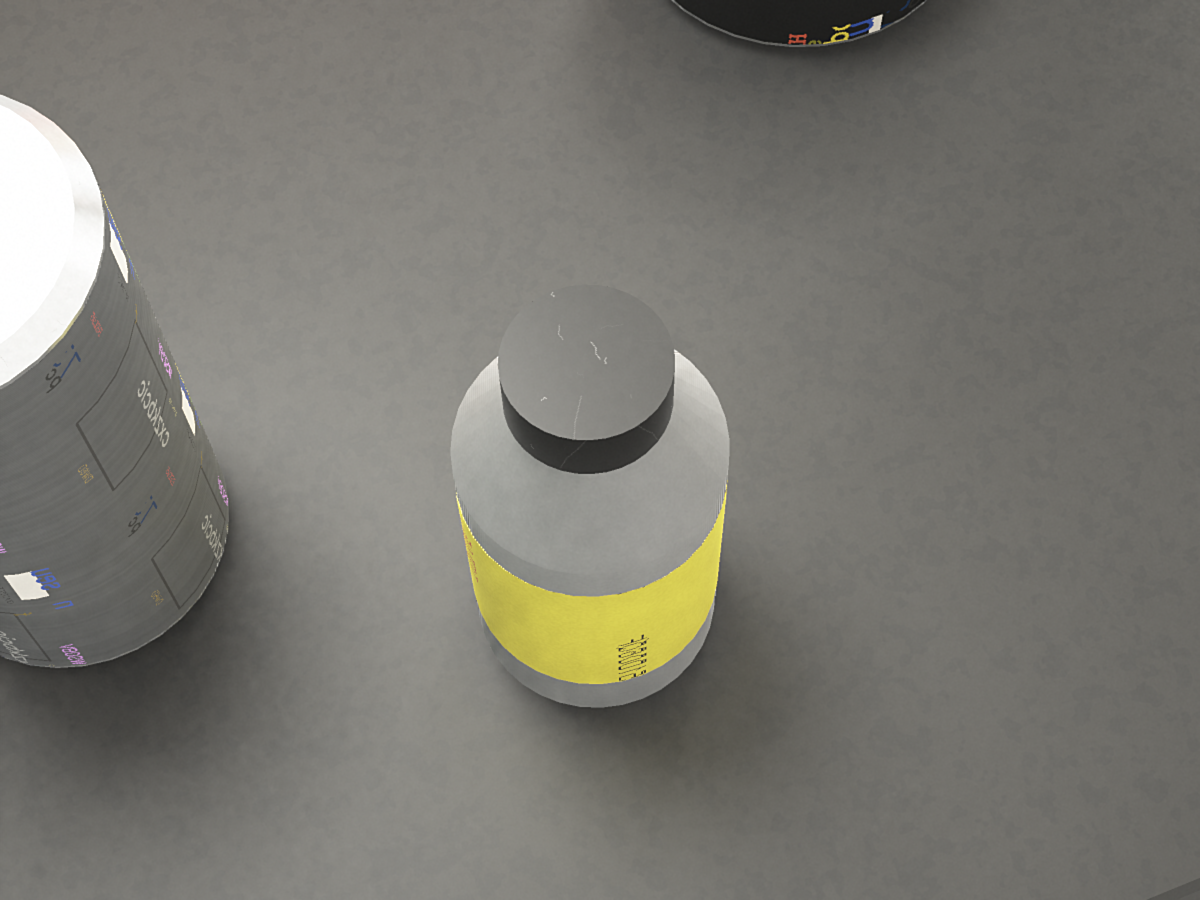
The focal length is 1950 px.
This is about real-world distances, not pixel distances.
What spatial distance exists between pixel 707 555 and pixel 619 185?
13.1 cm

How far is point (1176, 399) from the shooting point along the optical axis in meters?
0.443

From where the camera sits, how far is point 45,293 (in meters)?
0.317

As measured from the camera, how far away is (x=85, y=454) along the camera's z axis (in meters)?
0.346

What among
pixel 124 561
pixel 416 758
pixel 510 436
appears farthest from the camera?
pixel 416 758

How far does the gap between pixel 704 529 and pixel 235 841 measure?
0.403ft

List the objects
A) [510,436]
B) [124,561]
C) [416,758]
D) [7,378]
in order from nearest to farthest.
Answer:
[7,378] < [510,436] < [124,561] < [416,758]

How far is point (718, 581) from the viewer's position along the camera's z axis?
16.72 inches

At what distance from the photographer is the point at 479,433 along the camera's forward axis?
349 millimetres

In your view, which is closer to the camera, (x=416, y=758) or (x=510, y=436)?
(x=510, y=436)

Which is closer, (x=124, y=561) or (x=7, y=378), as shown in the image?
(x=7, y=378)

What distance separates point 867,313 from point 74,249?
19.9cm

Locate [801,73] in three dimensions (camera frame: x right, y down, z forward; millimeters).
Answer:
(50, -93, 485)

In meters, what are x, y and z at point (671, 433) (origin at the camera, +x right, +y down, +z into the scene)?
(0.012, -0.003, 0.341)

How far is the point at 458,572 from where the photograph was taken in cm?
42.7

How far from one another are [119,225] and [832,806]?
0.217m

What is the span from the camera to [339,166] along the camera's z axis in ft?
1.556

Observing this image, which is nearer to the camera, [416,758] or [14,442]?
[14,442]

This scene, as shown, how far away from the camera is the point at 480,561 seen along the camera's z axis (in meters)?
0.370

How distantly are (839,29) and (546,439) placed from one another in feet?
0.639

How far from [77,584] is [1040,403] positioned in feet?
0.703

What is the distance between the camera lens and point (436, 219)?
18.39 inches

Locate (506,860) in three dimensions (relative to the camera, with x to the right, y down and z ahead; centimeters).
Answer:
(-1.9, 8.4, 39.8)
